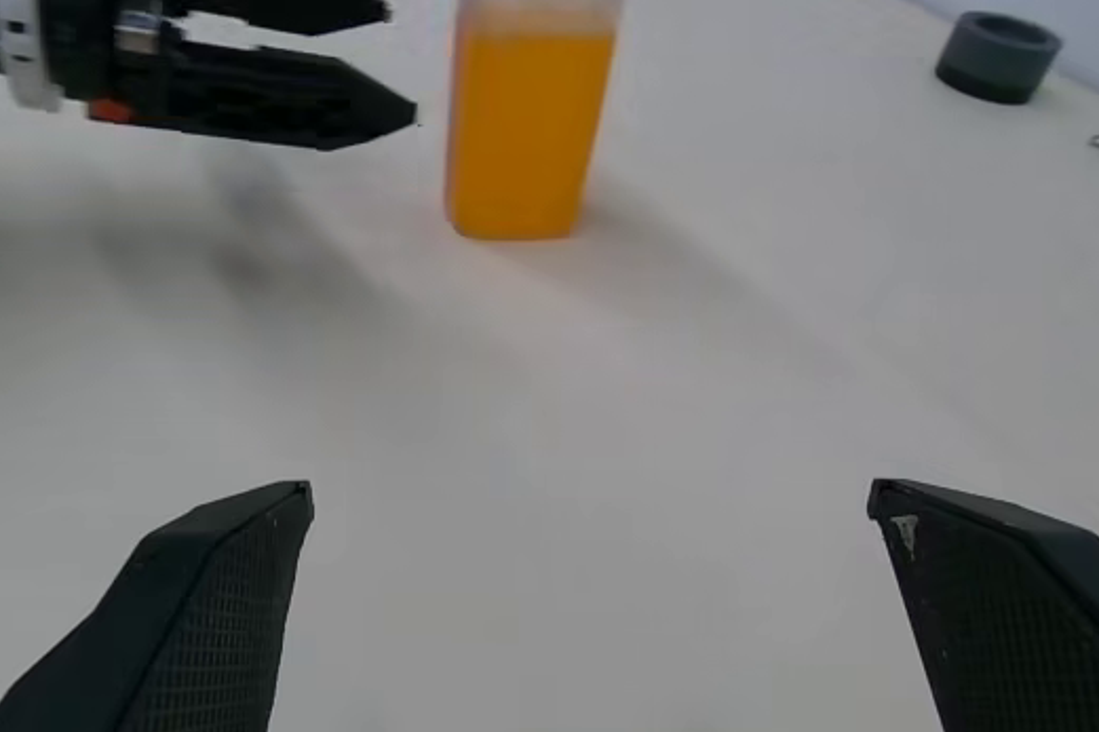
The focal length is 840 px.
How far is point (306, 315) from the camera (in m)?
0.293
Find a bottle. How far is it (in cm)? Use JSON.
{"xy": [532, 112], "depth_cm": 30.3}
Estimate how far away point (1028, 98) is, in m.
0.539
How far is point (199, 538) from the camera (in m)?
0.077
